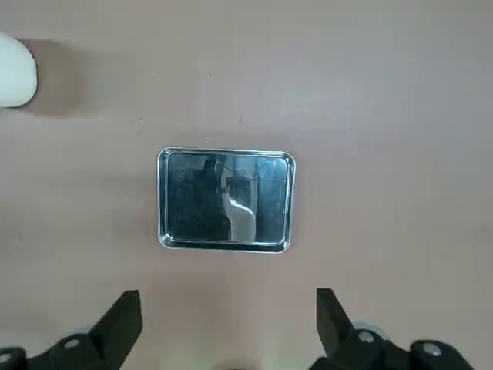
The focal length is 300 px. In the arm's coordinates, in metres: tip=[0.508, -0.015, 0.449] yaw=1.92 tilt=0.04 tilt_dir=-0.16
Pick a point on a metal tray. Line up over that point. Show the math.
Metal tray: at (225, 200)
Where the gripper would land: (248, 179)
Gap right in the image: about -0.048 m
Gap up in the image: about -0.040 m
Image right, in the arm's axes = (cos(yaw), sin(yaw)) = (cos(1.92), sin(1.92)) = (-0.342, 0.940)
Image up, in the arm's axes = (-sin(yaw), cos(yaw)) = (-0.940, -0.342)
Move = gap right * image right + gap up * image up = -0.048 * (-0.342, 0.940) + (-0.040) * (-0.940, -0.342) = (0.054, -0.031) m
Goal = tip + move = (0.508, -0.015) + (0.054, -0.031) = (0.562, -0.046) m
Distance to move = sqrt(0.054^2 + (-0.031)^2) = 0.062 m
Lined up to begin with (within 0.02 m)? 0.062 >= 0.02, so no
